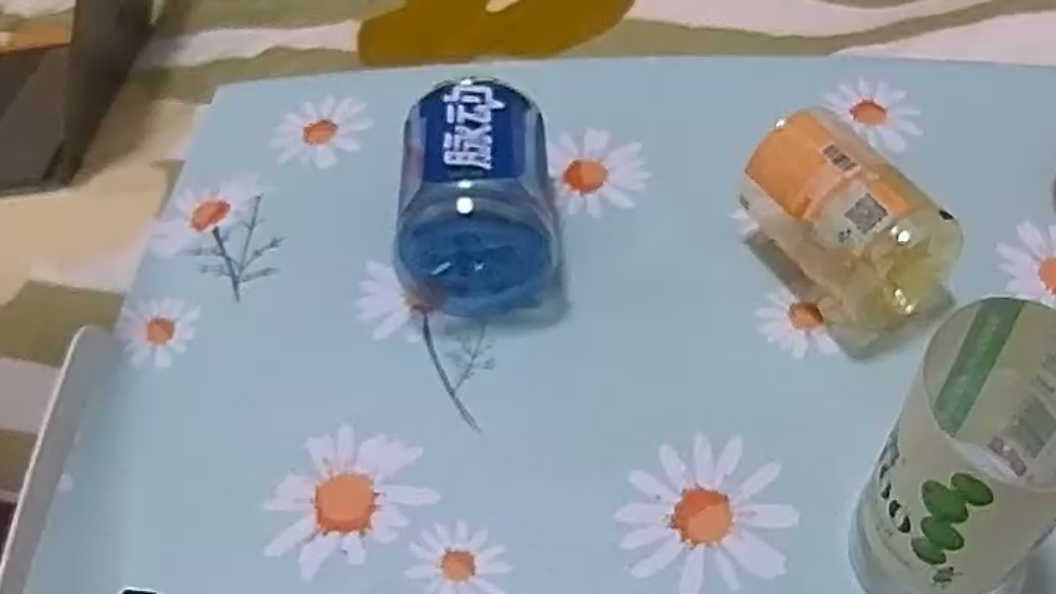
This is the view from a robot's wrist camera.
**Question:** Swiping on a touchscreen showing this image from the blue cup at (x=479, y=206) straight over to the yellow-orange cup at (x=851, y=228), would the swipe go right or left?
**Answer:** Right

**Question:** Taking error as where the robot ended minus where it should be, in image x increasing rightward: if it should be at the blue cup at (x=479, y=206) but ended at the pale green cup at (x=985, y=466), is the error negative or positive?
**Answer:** Positive

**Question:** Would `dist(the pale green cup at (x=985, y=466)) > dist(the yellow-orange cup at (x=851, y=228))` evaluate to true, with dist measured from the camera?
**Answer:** No

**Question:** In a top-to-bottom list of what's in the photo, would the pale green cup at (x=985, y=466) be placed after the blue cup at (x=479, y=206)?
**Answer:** Yes

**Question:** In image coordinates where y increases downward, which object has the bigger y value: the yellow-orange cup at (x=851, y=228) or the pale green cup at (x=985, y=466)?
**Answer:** The pale green cup

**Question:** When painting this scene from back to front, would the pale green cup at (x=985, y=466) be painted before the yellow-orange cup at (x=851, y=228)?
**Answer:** No

